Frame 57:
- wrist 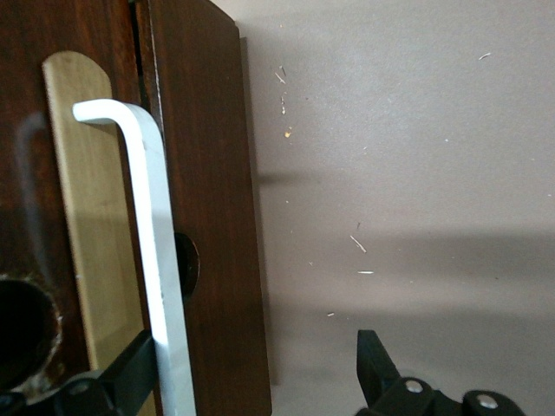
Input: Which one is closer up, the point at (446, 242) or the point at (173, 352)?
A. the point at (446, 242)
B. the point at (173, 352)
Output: B
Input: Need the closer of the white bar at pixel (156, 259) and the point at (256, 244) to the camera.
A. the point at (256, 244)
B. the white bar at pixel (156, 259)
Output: B
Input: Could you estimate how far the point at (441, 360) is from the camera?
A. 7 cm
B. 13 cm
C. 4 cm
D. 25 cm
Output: D
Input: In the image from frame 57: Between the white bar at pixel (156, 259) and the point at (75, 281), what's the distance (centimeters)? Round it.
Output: 3 cm.
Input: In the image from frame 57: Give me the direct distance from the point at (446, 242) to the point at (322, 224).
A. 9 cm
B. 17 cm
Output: A
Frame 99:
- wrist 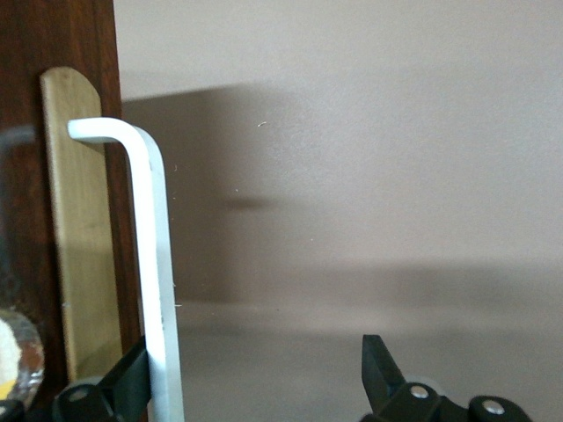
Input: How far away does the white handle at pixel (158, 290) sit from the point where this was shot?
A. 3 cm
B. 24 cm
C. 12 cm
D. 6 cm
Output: C
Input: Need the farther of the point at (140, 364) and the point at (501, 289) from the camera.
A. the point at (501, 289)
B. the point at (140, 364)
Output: A
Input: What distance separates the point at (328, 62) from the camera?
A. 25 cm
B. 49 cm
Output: A
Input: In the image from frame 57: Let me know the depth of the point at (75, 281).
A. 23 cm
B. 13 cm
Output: B
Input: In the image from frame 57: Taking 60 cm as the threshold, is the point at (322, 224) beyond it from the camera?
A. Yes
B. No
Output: B
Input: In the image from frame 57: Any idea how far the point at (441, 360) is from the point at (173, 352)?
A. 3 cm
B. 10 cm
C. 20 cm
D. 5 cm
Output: C
